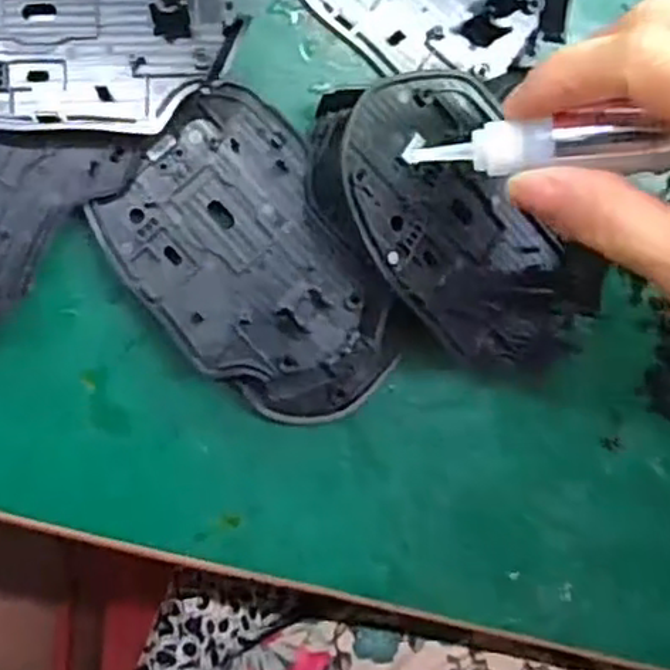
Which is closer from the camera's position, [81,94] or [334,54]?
[81,94]

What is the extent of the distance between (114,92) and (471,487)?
18.7 cm

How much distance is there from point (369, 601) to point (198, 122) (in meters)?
0.181

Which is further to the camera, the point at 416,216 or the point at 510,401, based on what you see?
the point at 510,401

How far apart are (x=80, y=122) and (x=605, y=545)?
0.801ft

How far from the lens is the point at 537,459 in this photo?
0.326 m

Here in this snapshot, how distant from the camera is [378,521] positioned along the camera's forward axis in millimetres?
317

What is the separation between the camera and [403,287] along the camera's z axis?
275 millimetres

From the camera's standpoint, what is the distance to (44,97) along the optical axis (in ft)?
0.844

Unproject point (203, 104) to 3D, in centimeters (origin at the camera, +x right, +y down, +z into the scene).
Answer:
(-4.4, -7.7, 27.9)

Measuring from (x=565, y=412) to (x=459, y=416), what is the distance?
0.040m

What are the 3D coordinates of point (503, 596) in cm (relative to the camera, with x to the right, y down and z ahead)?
(6.0, 9.5, 33.0)

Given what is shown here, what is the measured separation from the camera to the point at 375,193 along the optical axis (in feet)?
0.878

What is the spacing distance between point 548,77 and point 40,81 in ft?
0.501

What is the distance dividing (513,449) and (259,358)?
10.4cm

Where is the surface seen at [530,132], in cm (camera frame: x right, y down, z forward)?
(5.7, -5.9, 25.3)

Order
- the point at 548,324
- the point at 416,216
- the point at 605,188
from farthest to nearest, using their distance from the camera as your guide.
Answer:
the point at 548,324 > the point at 416,216 > the point at 605,188

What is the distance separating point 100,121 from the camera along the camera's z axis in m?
0.260

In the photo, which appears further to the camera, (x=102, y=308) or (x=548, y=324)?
(x=548, y=324)

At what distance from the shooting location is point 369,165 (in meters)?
0.265

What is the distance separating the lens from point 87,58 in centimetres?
25.9

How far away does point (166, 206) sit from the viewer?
0.912 feet

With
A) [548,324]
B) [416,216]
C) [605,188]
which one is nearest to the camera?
[605,188]
